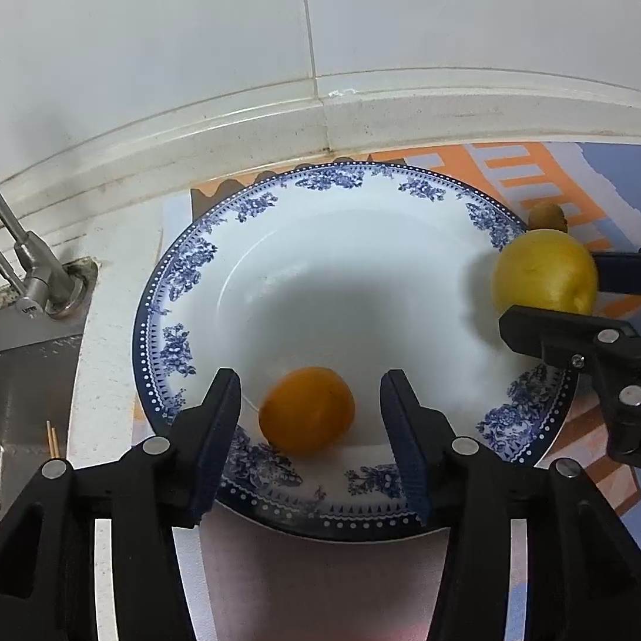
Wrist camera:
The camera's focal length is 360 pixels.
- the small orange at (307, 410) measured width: 1.4 in
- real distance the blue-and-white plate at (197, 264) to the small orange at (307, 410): 4.5 in
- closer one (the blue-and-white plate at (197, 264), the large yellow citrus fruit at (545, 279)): the large yellow citrus fruit
